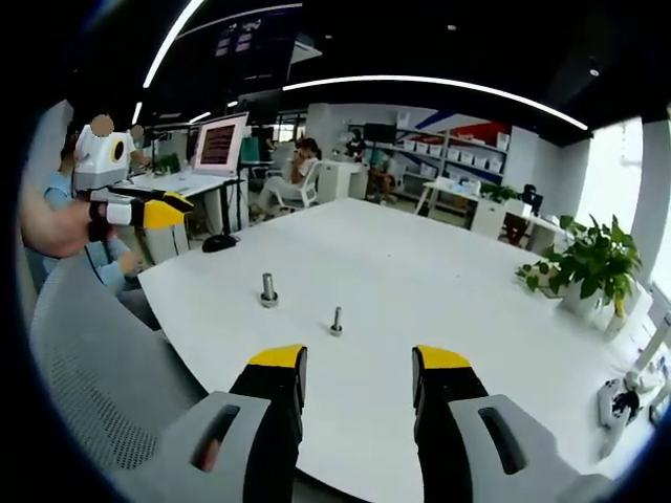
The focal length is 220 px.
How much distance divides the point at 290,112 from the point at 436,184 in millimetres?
5545

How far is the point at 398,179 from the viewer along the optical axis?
4697 millimetres

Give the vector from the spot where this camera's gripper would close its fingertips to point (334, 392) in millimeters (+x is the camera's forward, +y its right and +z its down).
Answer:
(137, -36, 145)

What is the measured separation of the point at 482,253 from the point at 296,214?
0.819 m

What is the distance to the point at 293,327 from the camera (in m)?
0.370

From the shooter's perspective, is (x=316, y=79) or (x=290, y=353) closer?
(x=290, y=353)

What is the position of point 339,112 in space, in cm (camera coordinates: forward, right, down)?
(561.9, -39.2, -405.7)

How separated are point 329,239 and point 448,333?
0.483m

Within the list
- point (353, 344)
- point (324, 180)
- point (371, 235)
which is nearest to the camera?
point (353, 344)

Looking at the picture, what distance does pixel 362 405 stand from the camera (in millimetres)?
250

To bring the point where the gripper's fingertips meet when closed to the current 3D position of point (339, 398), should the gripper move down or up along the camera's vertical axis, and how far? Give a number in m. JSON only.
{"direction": "down", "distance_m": 0.150}

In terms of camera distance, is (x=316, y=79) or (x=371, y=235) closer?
(x=371, y=235)

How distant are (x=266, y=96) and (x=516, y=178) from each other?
5134 mm

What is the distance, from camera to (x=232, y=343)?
307 millimetres

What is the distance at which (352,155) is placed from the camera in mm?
4835

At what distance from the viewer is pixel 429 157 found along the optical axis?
16.031 feet

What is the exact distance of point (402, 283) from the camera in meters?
0.544

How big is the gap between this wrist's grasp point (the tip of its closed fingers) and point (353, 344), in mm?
249

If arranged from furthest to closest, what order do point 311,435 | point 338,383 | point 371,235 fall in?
point 371,235
point 338,383
point 311,435

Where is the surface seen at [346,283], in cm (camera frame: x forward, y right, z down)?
(51.8, -1.4, 7.8)

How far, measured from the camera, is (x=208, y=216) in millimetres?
2042

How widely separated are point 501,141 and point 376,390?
5.650m

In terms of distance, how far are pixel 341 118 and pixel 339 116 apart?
4.12 inches

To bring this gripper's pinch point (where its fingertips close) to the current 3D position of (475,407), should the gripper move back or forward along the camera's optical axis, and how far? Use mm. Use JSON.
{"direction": "back", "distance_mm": 77}

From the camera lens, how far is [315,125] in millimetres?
5921

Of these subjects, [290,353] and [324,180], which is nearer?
[290,353]

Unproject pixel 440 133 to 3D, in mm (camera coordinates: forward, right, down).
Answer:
(4593, 2170, -2868)
